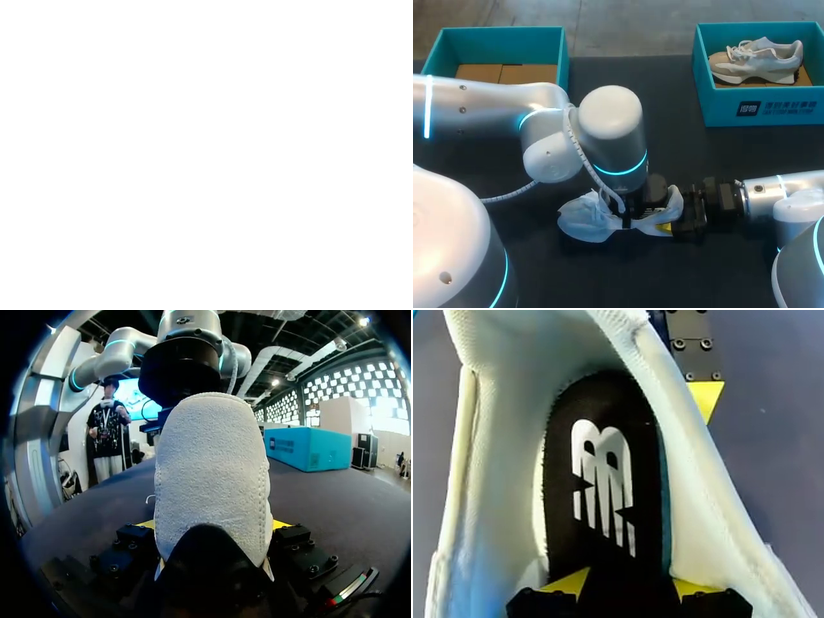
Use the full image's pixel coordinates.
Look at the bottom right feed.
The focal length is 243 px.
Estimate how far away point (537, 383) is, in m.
0.087
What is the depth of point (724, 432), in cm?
13.9
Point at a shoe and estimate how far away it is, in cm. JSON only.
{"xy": [493, 482], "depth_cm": 7.6}
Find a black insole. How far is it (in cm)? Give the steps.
Location: (604, 471)
Opposite edges: (596, 374), (606, 564)
Span in the image = √((606 − 596)² + (564 − 374)²) = 190 px
Physical span ≈ 8.7 cm
Distance = focal length × physical span ÷ span in the image = 243 × 8.7 ÷ 190 = 11.1 cm
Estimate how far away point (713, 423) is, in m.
0.140
